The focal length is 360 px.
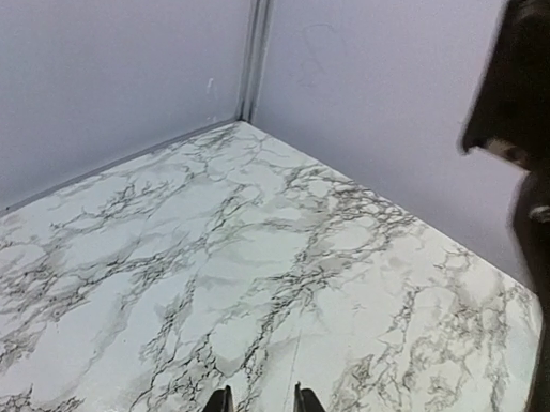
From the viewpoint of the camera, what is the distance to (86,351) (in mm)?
313

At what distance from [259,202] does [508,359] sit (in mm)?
431

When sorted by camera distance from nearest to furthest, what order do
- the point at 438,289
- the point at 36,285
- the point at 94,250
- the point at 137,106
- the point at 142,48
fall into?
the point at 36,285, the point at 94,250, the point at 438,289, the point at 142,48, the point at 137,106

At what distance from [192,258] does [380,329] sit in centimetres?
24.7

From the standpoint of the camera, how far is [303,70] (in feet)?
2.282

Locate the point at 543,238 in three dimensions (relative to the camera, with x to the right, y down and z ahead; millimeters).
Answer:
(78, 9, 85)

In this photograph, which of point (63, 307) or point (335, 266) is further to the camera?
point (335, 266)

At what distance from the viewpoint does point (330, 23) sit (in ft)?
2.021

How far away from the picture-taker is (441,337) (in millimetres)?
402

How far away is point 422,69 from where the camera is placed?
0.547 meters

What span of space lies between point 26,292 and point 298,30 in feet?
2.117

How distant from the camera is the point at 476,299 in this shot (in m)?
0.465

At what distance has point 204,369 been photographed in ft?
1.075

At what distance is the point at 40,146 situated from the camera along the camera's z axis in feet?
1.531

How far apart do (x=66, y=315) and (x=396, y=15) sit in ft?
2.135

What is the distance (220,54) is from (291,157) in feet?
0.836

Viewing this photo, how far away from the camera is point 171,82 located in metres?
0.620

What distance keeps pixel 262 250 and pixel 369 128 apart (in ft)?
1.105

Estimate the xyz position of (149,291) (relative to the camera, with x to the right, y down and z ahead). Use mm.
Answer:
(-144, 98, 390)

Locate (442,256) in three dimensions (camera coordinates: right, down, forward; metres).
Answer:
(0.265, 0.078, 0.527)

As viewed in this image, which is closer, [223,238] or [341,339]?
[341,339]

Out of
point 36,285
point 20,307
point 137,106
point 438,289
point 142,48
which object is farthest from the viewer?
point 137,106

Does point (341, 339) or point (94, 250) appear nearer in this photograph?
point (341, 339)
